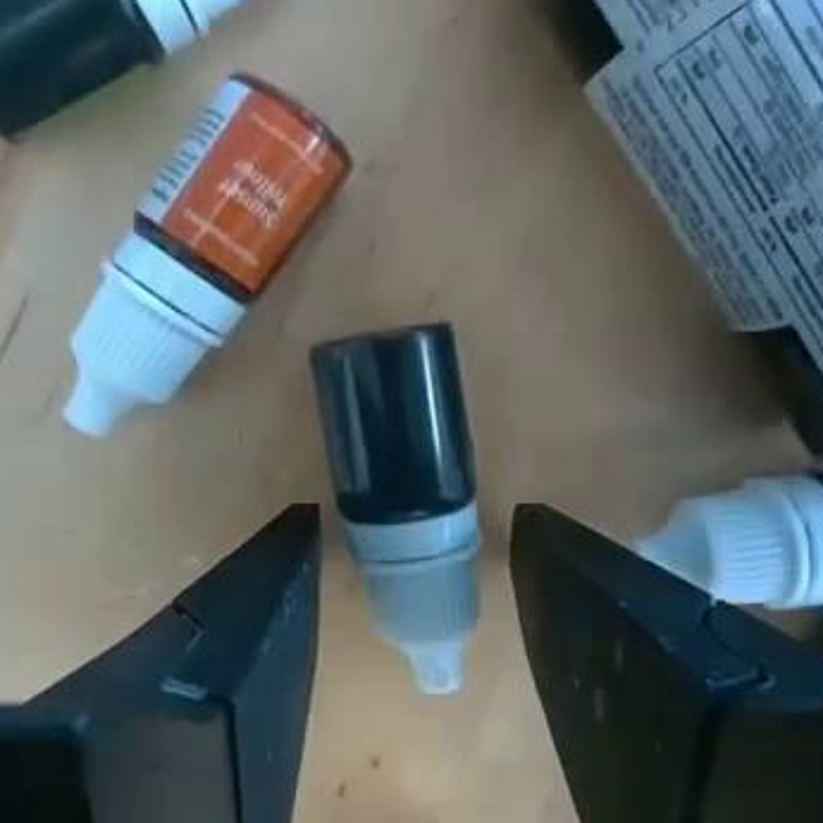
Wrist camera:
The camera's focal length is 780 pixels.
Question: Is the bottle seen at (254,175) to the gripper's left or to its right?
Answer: The lateral correction needed for the bottle seen at (254,175) is to the left.

